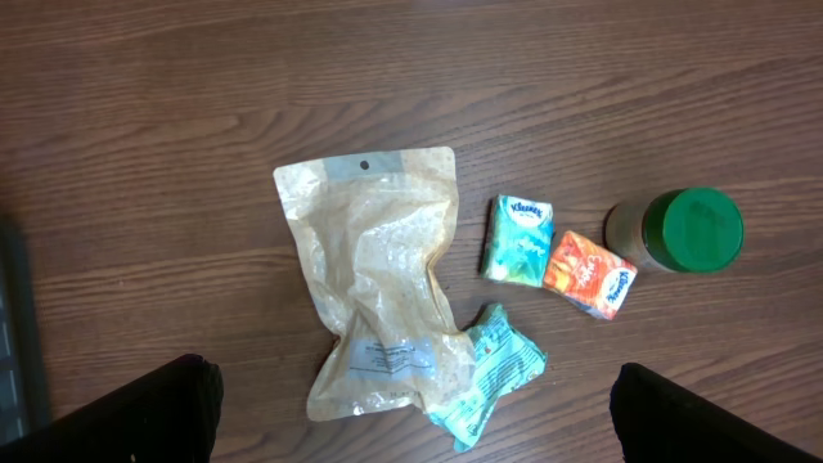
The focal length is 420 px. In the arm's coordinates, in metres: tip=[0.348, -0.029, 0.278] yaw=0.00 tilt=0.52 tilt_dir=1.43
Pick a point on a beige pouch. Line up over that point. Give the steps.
Beige pouch: at (379, 296)
Spot straight below the gripper: (386, 293)
Error right in the picture ≈ -0.005 m
Error up in the picture ≈ -0.002 m
Picture right, in the arm's axes = (cos(yaw), sin(yaw)) = (cos(0.00), sin(0.00)) = (1.000, 0.000)
Picture up, in the arm's axes = (-sin(yaw), cos(yaw)) = (0.000, 1.000)
Move = error right × picture right + error up × picture up = -0.005 × (1.000, 0.000) + (-0.002) × (0.000, 1.000) = (-0.005, -0.002) m
New position = tip + move = (0.348, -0.029) + (-0.005, -0.002) = (0.343, -0.031) m
Length of the move = √((-0.005)² + (-0.002)²) = 0.005 m
Lined up to begin with (within 0.02 m)? 0.005 < 0.02, so yes
